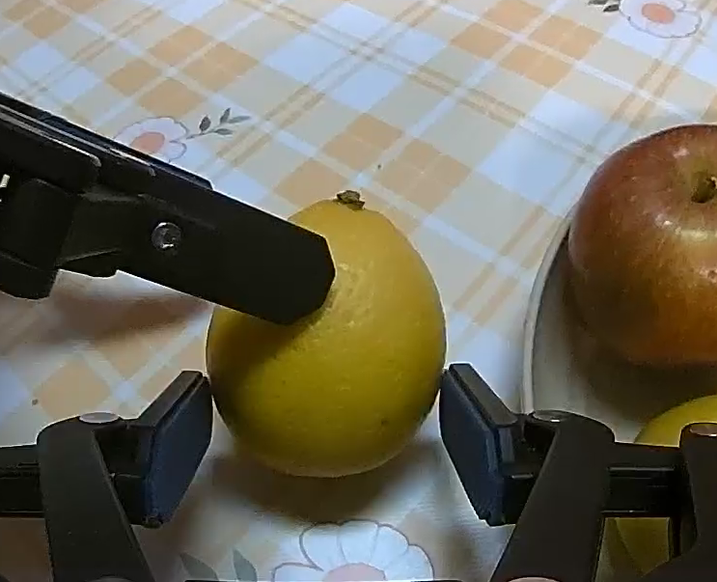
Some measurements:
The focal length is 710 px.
Input: Tell me the distance from the camera to point x=243, y=85. (Unit: centimeters) Round it.
Output: 28
Input: Less than 50 cm between the lens and the checked desk seen at x=358, y=25?
Output: Yes.
Input: Estimate, in the real 3D scene, the distance from the big yellow citrus seen at x=329, y=339 to the checked desk seen at x=358, y=25. (Unit: centimeters) Round it.
Output: 21
Input: Find the distance between the big yellow citrus seen at x=329, y=339 and the camera. (Unit: centimeters) Round it.
Output: 13
Input: Point x=674, y=230 is how far from the camera (centimeters)? Round it.
Output: 15
Input: Depth estimate for point x=374, y=203, please. (Unit: centimeters) Round it.
Output: 24
